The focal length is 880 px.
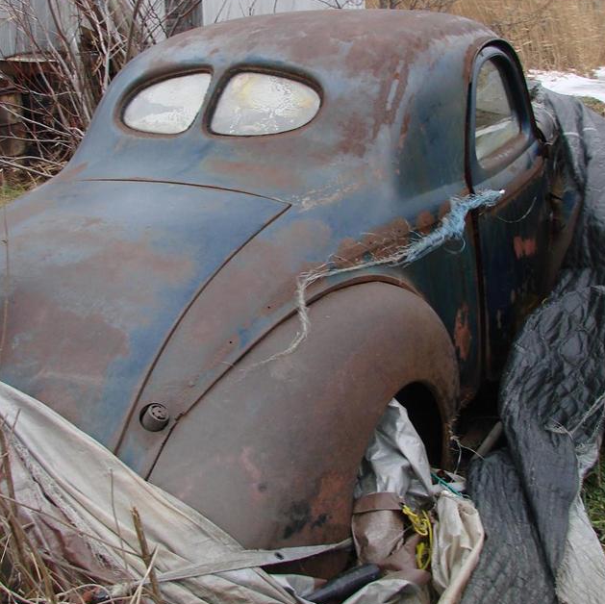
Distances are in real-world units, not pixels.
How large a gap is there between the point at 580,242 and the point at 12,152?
5.99 meters

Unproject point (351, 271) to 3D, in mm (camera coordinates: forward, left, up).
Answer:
(2825, -158, 97)

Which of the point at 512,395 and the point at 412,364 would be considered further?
the point at 512,395

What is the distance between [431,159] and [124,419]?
62.8 inches

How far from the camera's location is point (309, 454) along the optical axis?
7.75 feet

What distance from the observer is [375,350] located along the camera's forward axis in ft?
8.67

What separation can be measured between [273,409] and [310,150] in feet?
3.71

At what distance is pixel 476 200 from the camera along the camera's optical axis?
3.45 meters

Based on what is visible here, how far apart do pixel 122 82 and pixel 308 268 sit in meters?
1.59

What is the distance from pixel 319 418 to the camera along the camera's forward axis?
2413 mm

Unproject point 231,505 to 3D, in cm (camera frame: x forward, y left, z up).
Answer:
(226, 18, -53)

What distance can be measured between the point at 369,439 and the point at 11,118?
666 cm

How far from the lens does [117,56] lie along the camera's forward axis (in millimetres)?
7288

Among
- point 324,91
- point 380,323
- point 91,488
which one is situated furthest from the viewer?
point 324,91

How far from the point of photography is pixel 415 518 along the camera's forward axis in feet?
8.71

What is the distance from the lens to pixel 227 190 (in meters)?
3.02

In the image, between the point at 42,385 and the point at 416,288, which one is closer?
the point at 42,385

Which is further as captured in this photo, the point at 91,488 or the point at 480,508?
the point at 480,508

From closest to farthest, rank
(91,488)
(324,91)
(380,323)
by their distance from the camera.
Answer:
(91,488), (380,323), (324,91)

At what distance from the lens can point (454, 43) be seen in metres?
3.58

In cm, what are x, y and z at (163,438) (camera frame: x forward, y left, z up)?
(236, 38, -37)

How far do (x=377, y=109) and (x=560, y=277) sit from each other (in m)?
1.47

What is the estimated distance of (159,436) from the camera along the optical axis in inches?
93.0
